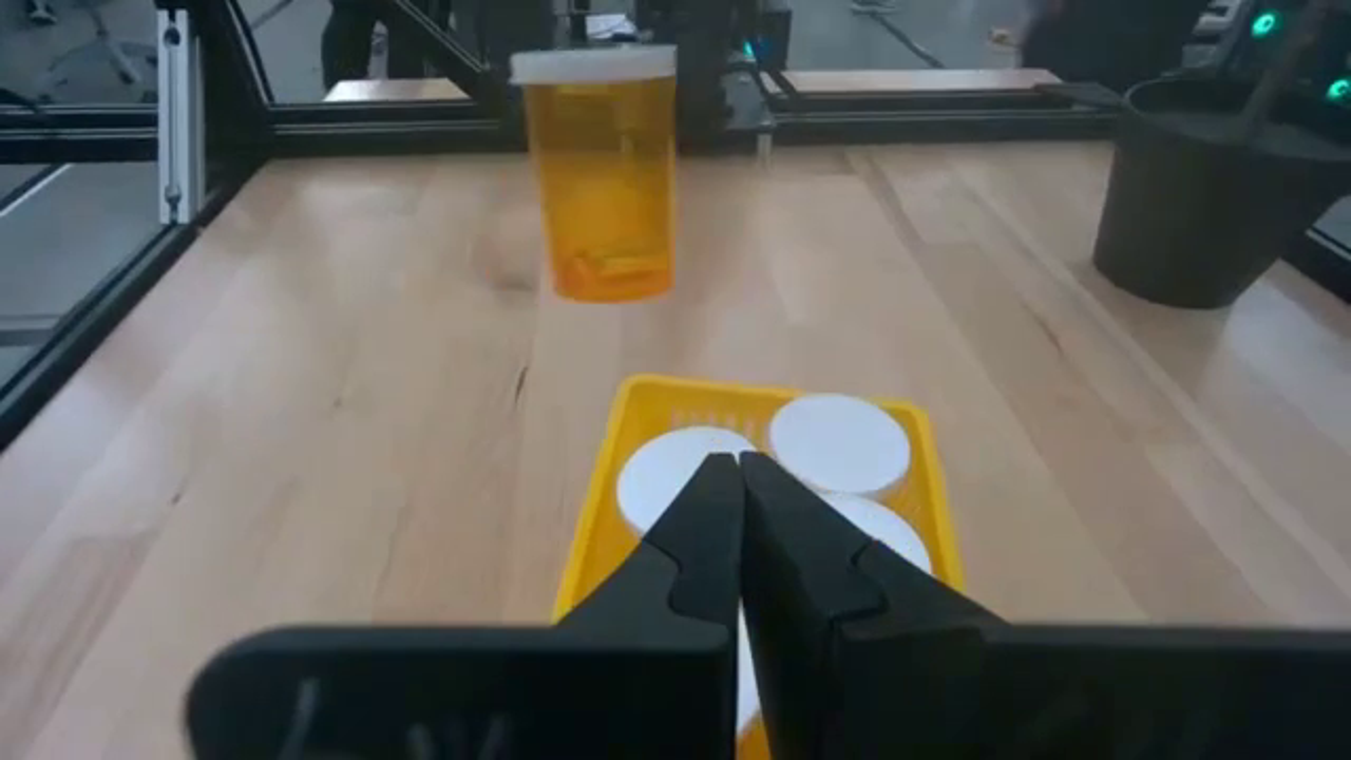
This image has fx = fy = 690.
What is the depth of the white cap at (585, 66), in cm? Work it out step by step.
Physical size ≈ 4.2 cm
Edges: (513, 70), (673, 62)
Apparent size = √((673 − 513)² + (70 − 62)²) = 160 px
Distance from the camera = focal length × physical size ÷ apparent size = 690 × 4.2 ÷ 160 = 18.1 cm
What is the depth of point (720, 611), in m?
0.062
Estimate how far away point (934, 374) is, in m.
0.352
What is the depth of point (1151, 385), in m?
0.347
